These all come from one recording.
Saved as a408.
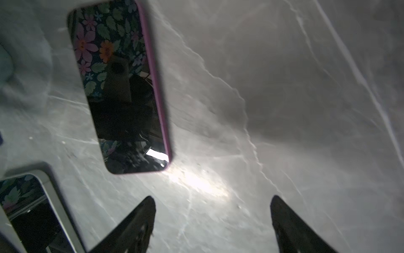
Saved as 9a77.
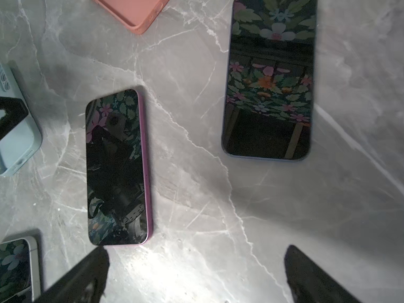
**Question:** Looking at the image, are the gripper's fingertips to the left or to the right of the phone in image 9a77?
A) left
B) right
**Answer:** A

